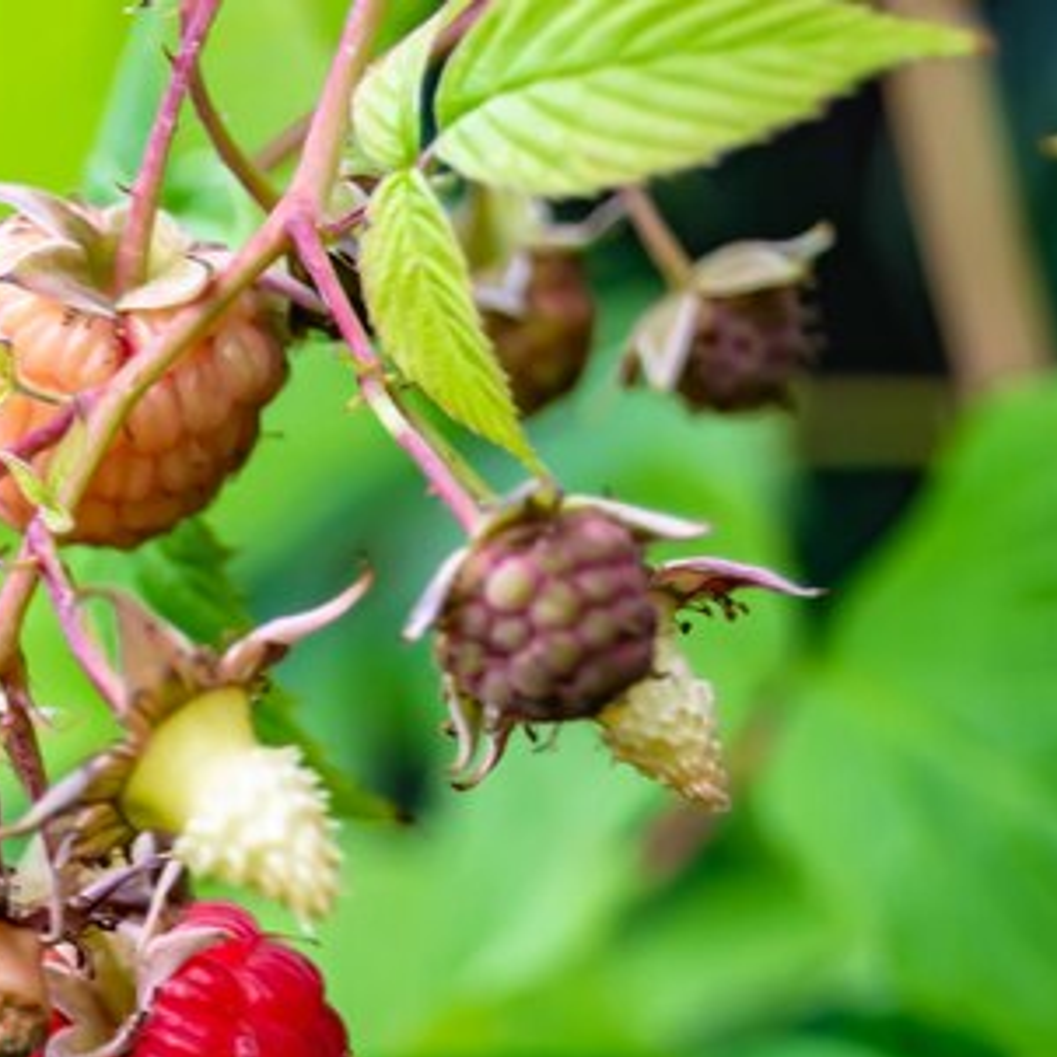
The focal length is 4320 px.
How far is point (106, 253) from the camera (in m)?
0.230
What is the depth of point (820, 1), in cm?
22.4
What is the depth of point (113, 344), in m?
0.225
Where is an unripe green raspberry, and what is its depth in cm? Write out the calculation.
Position in the image: (551, 617)
Opposite edges: (456, 687), (638, 554)
Size in the image = √((638 - 456)² + (687 - 554)²) = 225 px
Physical size ≈ 1.1 cm
Distance from the camera = focal length · physical size / size in the image = 4320 · 1.1 / 225 = 21.1 cm
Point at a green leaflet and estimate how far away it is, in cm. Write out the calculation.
Position in the image: (435, 309)
Opposite edges: (379, 187), (530, 463)
Size in the image = √((530 - 379)² + (463 - 187)²) = 315 px
Physical size ≈ 1.6 cm
Distance from the camera = focal length · physical size / size in the image = 4320 · 1.6 / 315 = 21.9 cm
